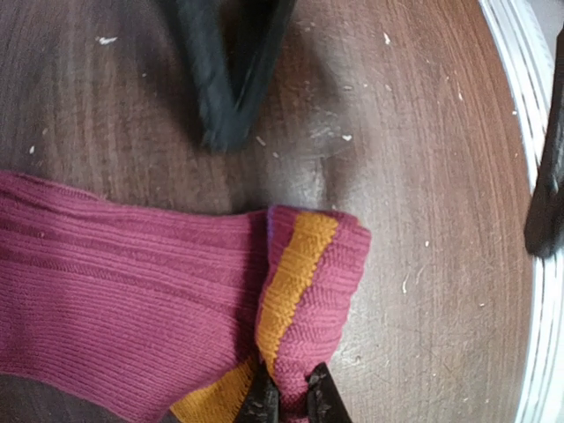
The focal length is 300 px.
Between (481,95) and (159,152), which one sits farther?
(481,95)

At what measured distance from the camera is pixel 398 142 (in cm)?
12.4

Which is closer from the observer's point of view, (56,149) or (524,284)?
(56,149)

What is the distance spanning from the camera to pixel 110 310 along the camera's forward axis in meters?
0.08

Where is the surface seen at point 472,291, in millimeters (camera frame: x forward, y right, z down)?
(140, 102, 39)

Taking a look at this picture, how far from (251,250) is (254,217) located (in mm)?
11

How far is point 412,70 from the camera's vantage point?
0.13 meters

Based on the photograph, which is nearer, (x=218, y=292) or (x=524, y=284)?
(x=218, y=292)

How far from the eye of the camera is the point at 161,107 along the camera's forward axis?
0.303 feet

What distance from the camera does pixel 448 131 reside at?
0.14m

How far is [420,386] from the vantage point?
0.423 feet

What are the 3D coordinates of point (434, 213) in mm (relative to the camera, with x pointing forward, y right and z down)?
(130, 69, -3)

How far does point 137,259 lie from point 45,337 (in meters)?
0.04

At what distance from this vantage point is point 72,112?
0.08 m

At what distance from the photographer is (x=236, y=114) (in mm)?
91

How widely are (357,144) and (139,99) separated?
0.09 m

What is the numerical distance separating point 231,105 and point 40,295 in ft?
0.29
